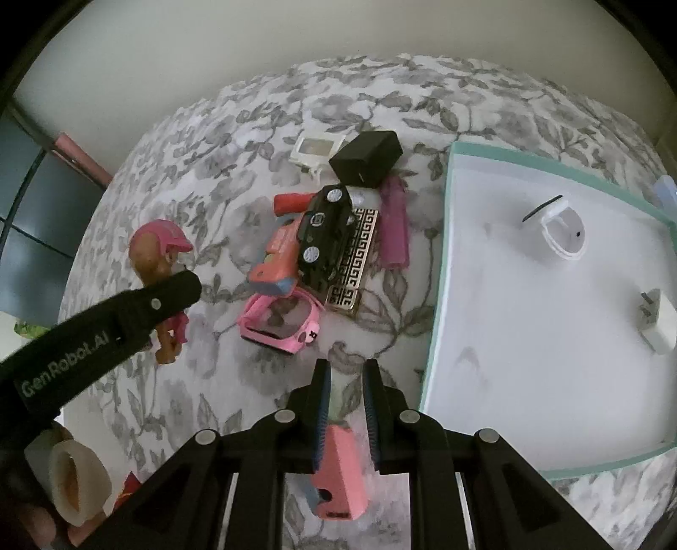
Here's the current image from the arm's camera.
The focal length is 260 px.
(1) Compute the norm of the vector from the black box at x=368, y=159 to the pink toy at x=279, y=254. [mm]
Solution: around 98mm
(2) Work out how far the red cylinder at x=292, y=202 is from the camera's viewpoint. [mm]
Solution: around 198mm
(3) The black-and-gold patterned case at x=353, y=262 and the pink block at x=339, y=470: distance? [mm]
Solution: around 135mm
